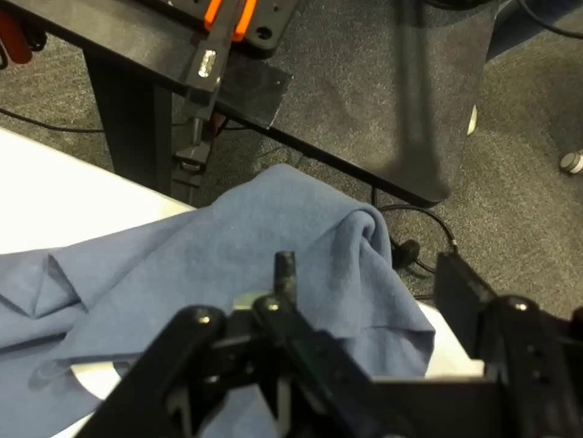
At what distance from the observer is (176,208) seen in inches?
12.55

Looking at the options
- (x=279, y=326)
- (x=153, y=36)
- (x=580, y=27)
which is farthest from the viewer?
(x=580, y=27)

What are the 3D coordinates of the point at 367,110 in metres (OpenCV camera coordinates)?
(0.059, -0.085, 0.350)

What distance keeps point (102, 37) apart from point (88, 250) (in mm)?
142

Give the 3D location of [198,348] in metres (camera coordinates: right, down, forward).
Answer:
(-0.022, 0.030, 0.104)

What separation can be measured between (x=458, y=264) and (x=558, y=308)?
4.146 ft

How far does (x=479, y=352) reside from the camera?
13.6 centimetres

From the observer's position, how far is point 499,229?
4.053 ft

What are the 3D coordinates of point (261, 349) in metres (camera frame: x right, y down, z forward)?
(-0.008, 0.033, 0.113)

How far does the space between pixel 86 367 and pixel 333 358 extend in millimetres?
237

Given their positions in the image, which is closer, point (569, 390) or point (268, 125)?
point (569, 390)

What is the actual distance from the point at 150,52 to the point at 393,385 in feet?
0.914

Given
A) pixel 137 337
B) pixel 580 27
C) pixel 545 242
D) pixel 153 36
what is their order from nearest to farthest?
1. pixel 137 337
2. pixel 153 36
3. pixel 545 242
4. pixel 580 27

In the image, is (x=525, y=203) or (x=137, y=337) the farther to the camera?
(x=525, y=203)

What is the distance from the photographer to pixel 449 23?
405 mm

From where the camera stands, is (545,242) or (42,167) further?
(545,242)

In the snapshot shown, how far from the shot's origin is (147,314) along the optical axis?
26.2 centimetres

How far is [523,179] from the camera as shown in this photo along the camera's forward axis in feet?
4.292

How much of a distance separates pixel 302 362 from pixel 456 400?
3.2 cm

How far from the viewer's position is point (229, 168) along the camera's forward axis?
1049 mm

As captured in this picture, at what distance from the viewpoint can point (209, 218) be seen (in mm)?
284

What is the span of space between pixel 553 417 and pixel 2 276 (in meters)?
0.309

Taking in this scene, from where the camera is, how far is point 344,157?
1.087ft
